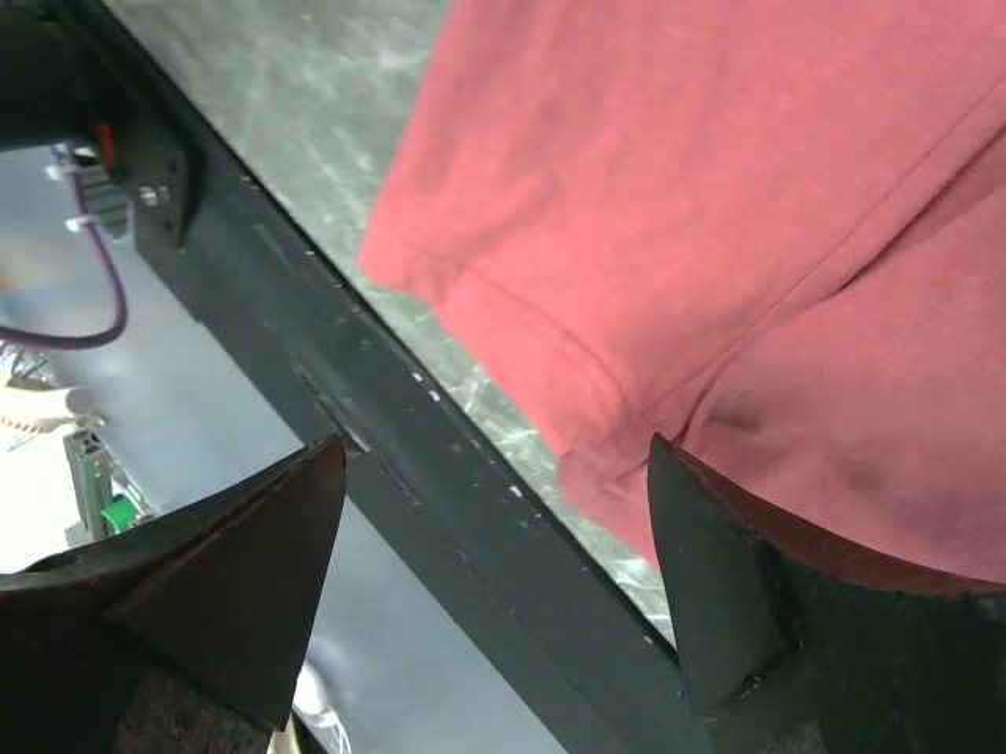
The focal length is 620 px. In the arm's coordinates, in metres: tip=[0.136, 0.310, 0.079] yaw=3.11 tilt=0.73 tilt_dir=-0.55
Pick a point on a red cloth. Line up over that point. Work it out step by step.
Red cloth: pixel (662, 208)
Where the gripper would land: (626, 350)
Offset right in the picture ≈ 0.007 m
Offset up in the picture ≈ 0.046 m
Picture right, in the arm's axes = (cos(yaw), sin(yaw)) = (cos(3.11), sin(3.11)) = (-1.000, 0.032)
Picture up, in the arm's axes = (-sin(yaw), cos(yaw)) = (-0.032, -1.000)
Move = offset right × picture right + offset up × picture up = 0.007 × (-1.000, 0.032) + 0.046 × (-0.032, -1.000) = (-0.008, -0.046) m
Goal = tip + move = (0.136, 0.310) + (-0.008, -0.046) = (0.128, 0.264) m
Length of the move = √((-0.008)² + (-0.046)²) = 0.047 m
Lined up already (within 0.02 m)? 0.047 ≥ 0.02, so no
